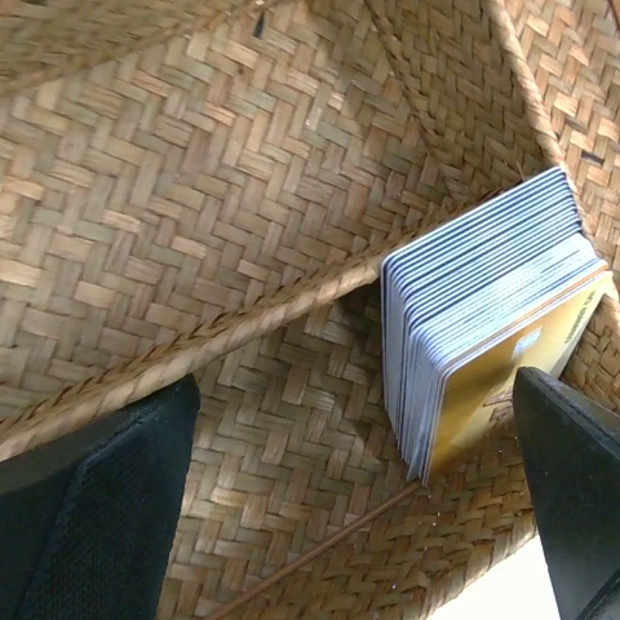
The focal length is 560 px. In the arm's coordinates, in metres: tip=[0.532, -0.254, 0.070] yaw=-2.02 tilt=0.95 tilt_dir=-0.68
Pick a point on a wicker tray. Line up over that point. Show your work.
Wicker tray: pixel (105, 222)
Spot straight below the gripper: (335, 375)
Gap right in the image ≈ -0.066 m
Gap up in the image ≈ 0.043 m
Image right, in the arm's axes = (cos(yaw), sin(yaw)) = (cos(-2.02), sin(-2.02)) = (-0.434, -0.901)
Image up, in the arm's axes = (-sin(yaw), cos(yaw)) = (0.901, -0.434)
Move = gap right * image right + gap up * image up = -0.066 * (-0.434, -0.901) + 0.043 * (0.901, -0.434) = (0.067, 0.041) m
New position = tip + move = (0.532, -0.254) + (0.067, 0.041) = (0.599, -0.213) m
Distance to move = sqrt(0.067^2 + 0.041^2) = 0.079 m
Lined up to begin with (within 0.02 m)? 0.079 >= 0.02, so no
